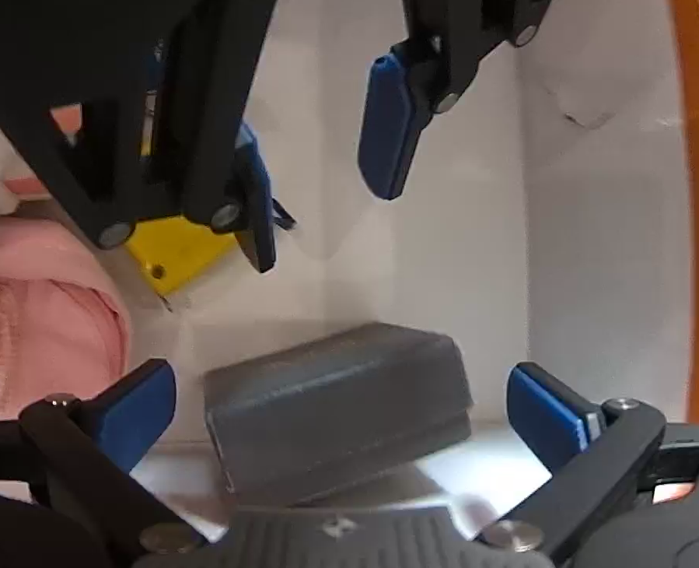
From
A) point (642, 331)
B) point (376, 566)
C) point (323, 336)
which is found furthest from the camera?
point (323, 336)

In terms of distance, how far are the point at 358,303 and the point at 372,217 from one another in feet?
0.11

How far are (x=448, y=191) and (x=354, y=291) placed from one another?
57 millimetres

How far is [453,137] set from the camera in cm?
23.3

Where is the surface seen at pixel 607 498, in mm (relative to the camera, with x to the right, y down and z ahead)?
(34, 29, 68)

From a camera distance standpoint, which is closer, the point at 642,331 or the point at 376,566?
the point at 376,566

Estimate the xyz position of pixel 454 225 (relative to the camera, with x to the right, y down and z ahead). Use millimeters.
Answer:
(43, -24, 234)

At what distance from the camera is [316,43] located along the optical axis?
0.22 m

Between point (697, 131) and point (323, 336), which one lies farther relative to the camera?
point (323, 336)

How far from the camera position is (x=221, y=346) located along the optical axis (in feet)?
0.70

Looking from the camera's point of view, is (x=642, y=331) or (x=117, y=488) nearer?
(x=117, y=488)

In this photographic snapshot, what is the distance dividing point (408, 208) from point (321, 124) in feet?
0.16

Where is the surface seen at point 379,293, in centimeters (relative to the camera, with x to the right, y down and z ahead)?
(1.2, 0.4, 22.6)

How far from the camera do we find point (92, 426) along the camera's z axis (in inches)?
3.54

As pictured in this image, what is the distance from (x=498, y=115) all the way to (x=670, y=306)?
114 mm

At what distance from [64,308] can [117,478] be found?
0.453 ft

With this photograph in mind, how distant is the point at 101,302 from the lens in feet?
0.63

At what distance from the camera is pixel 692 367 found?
15.6 centimetres

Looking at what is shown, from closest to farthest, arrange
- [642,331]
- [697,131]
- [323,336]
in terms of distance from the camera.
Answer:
1. [697,131]
2. [642,331]
3. [323,336]

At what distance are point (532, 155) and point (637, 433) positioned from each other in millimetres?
175

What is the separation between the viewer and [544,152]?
22.6 centimetres

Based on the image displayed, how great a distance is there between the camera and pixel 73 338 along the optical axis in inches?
7.50

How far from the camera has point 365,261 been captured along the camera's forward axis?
8.87 inches
